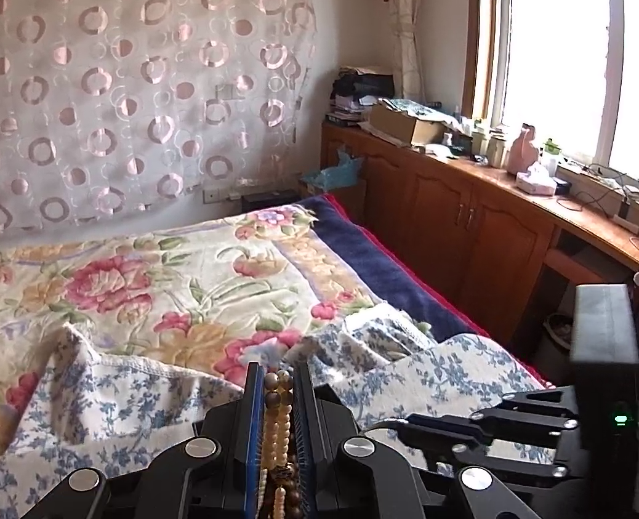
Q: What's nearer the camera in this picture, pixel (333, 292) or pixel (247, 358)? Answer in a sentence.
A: The nearer to the camera, of pixel (333, 292) and pixel (247, 358), is pixel (247, 358).
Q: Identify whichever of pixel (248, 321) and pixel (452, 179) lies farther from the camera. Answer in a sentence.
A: Seen from the camera, of pixel (248, 321) and pixel (452, 179) the further one is pixel (452, 179).
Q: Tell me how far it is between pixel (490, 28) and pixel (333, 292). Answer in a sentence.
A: Pixel (490, 28) and pixel (333, 292) are 1.68 m apart.
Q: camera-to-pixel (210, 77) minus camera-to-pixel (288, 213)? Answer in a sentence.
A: The depth of pixel (210, 77) minus the depth of pixel (288, 213) comes out to 0.28 m.
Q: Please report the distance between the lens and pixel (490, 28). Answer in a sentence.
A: From the viewpoint of this photo, pixel (490, 28) is 1.59 m away.
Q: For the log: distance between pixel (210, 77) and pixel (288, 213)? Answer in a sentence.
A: Measured point to point, pixel (210, 77) and pixel (288, 213) are 0.93 m apart.
